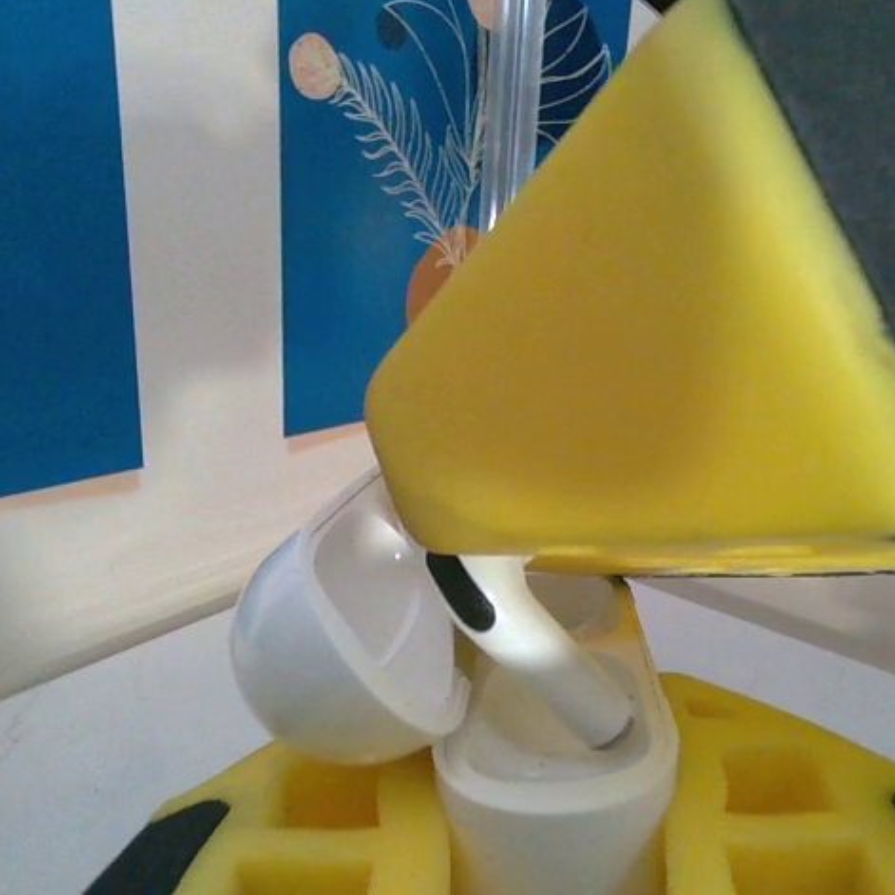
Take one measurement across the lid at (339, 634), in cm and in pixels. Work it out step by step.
Actual span ≈ 1.9 cm
Endpoints: (286, 542), (407, 753)
Span in pixels = √((407 − 286)² + (753 − 542)²) = 243 px
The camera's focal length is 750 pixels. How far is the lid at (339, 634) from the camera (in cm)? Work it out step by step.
Depth = focal length × actual span / span in pixels = 750 × 1.9 / 243 = 5.9 cm
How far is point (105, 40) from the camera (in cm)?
48.0
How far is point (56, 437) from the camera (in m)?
0.507
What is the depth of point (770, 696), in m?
0.560
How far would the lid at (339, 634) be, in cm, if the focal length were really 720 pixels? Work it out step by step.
Depth = focal length × actual span / span in pixels = 720 × 1.9 / 243 = 5.6 cm
